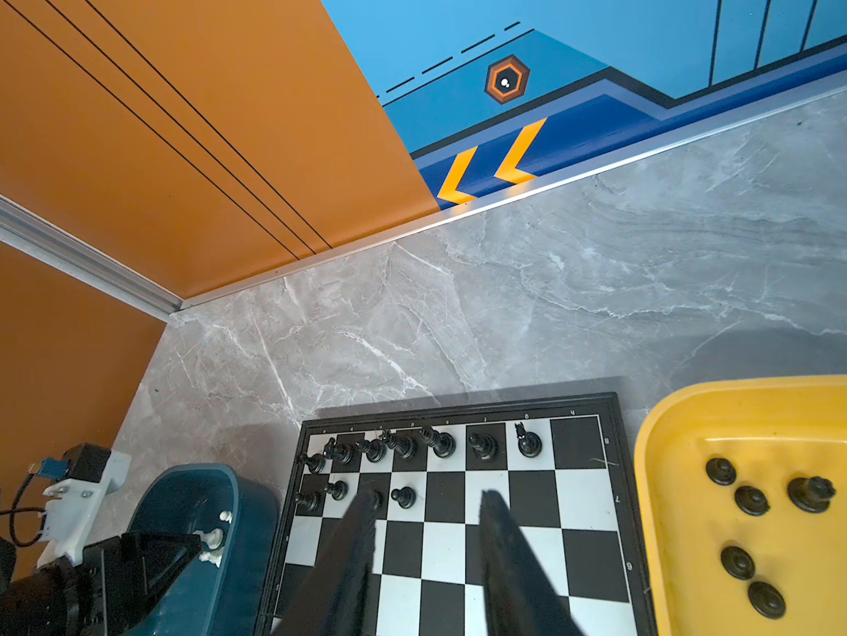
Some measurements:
Which direction, left or right, would a camera pan that heads away from the board near (566, 490)? left
In a horizontally flipped, selfie-style version of this photo, is the board near (566, 490) on the right or left? left
